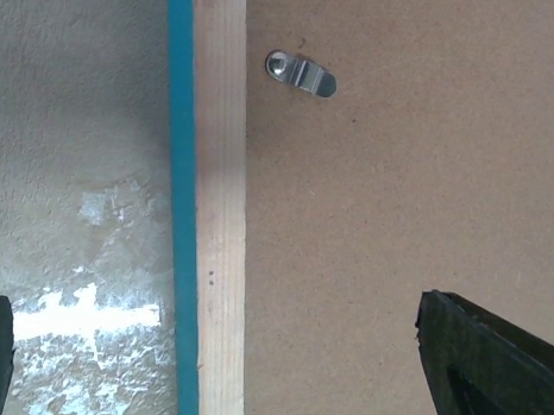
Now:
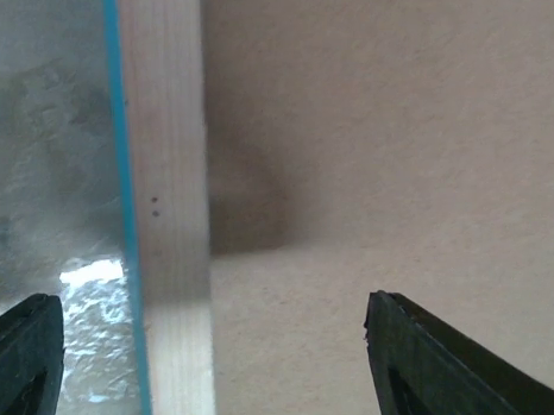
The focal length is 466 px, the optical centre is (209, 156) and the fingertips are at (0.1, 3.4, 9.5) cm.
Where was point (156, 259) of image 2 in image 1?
[209, 315]
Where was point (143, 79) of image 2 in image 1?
[207, 193]
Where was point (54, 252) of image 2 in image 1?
[123, 309]
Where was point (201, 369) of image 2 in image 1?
[235, 398]
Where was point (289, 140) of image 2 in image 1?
[298, 226]
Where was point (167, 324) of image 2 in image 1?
[213, 363]
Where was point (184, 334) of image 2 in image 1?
[225, 370]
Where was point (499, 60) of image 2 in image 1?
[442, 165]
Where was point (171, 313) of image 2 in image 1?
[217, 354]
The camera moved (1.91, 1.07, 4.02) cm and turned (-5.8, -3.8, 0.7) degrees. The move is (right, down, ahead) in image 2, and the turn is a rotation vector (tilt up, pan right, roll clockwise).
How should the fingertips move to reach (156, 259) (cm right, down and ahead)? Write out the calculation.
Match in image 1: (209, 315)
Lens distortion: small
Corrected for the turn = (209, 315) rotated by (5.8, 3.8, -0.7) degrees = (241, 264)
Parallax in x = 241 − 156 = 85 px
Pixels from centre = 241 − 209 = 32 px
Depth = (focal length × move right − pixels from centre × move ahead) / parallax = (466 × 1.91 − 32 × 4.02) / 85 = (890.06 − 128.64) / 85 = 761.42 / 85 = 9.0 cm
Right of the camera = (x − centre x) × depth / focal length = (156 − 209) × 9.0 / 466 = -1.0 cm
Down from the camera = (y − centre y) × depth / focal length = (259 − 156) × 9.0 / 466 = 2.0 cm
Offset = (right, down, depth) − fingertips = (-1.0, 2.0, 9.0) − (0.1, 3.4, 9.5) = (-1.1, -1.4, -0.5) cm
Would closing now pinch that exact spot? maybe
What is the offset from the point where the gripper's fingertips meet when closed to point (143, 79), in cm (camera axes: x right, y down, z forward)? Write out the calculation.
Match in image 1: (207, 193)
Lens distortion: small
Corrected for the turn = (207, 193) rotated by (5.8, 3.8, -0.7) degrees = (238, 146)
Parallax in x = 238 − 143 = 95 px
Pixels from centre = 238 − 209 = 29 px
Depth = (focal length × move right − pixels from centre × move ahead) / parallax = (466 × 1.91 − 29 × 4.02) / 95 = (890.06 − 116.58) / 95 = 773.48 / 95 = 8.1 cm
Right of the camera = (x − centre x) × depth / focal length = (143 − 209) × 8.1 / 466 = -1.1 cm
Down from the camera = (y − centre y) × depth / focal length = (79 − 156) × 8.1 / 466 = -1.3 cm
Offset = (right, down, depth) − fingertips = (-1.1, -1.3, 8.1) − (0.1, 3.4, 9.5) = (-1.2, -4.7, -1.4) cm
Would closing now pinch that exact spot? no
